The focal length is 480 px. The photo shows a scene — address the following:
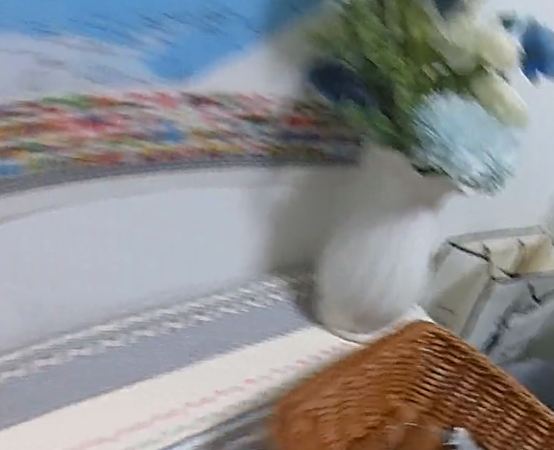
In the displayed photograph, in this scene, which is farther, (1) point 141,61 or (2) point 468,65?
(2) point 468,65

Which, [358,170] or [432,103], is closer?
[432,103]

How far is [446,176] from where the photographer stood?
0.317 m

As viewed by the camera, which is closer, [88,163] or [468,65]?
[88,163]

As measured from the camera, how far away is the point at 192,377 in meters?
0.330

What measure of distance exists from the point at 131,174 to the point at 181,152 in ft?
0.126

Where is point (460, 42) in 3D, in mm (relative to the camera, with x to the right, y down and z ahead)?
(123, -139, 313)

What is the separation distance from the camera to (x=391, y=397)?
33.9 centimetres

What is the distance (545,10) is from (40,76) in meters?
0.520

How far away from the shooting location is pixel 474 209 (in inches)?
24.44

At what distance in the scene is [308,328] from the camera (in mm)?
414

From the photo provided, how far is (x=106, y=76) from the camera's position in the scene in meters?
0.276

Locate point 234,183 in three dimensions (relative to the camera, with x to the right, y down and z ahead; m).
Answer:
(-0.033, -0.034, 0.381)

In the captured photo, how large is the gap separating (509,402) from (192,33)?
34.1cm

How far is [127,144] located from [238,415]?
200 millimetres

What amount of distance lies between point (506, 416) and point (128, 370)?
0.923ft

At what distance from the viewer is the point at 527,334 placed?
0.734 metres

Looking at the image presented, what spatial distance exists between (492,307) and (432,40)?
1.174 feet

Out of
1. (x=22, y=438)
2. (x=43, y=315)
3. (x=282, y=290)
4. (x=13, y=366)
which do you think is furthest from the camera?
(x=282, y=290)

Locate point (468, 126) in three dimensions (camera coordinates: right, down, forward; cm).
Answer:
(12.7, -7.3, 30.8)

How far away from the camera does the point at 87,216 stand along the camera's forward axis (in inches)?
12.44

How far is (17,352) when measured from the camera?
0.297 m

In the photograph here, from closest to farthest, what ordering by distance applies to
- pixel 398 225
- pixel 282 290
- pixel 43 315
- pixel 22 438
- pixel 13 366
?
pixel 22 438 < pixel 13 366 < pixel 43 315 < pixel 398 225 < pixel 282 290
